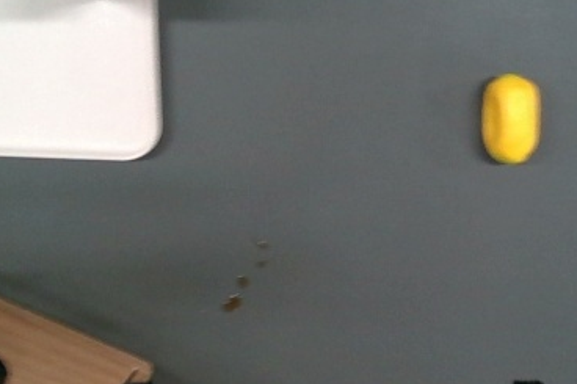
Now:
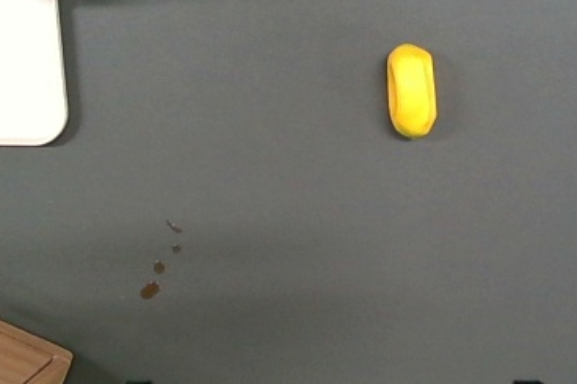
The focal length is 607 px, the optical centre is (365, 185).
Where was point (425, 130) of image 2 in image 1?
[524, 158]
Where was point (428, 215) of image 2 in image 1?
[513, 237]
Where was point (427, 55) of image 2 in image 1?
[531, 86]
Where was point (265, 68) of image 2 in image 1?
[363, 89]
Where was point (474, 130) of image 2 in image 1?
[563, 157]
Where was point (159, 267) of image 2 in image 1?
[242, 281]
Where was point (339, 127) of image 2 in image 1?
[432, 150]
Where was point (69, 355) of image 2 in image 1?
[149, 367]
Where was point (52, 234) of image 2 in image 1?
[135, 248]
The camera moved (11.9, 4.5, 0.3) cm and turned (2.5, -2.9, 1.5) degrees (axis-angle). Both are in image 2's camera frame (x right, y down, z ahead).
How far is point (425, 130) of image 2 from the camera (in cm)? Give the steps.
Match in image 1: (524, 158)
Lens distortion: small
With the camera's turn undone = (524, 158) rotated by (-2.5, 2.9, -1.5) degrees = (557, 180)
Parallax in x = 557 − 425 = 132 px
Pixels from centre = 557 − 365 = 192 px
Depth = (focal length × move right − pixels from centre × move ahead) / parallax = (607 × 11.9 − 192 × 0.3) / 132 = (7223.3 − 57.6) / 132 = 7165.7 / 132 = 54.3 cm
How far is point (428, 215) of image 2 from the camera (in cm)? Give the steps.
Match in image 1: (513, 237)
Lens distortion: small
With the camera's turn undone = (513, 237) rotated by (-2.5, 2.9, -1.5) degrees = (548, 260)
Parallax in x = 548 − 428 = 120 px
Pixels from centre = 548 − 365 = 183 px
Depth = (focal length × move right − pixels from centre × move ahead) / parallax = (607 × 11.9 − 183 × 0.3) / 120 = (7223.3 − 54.9) / 120 = 7168.4 / 120 = 59.7 cm
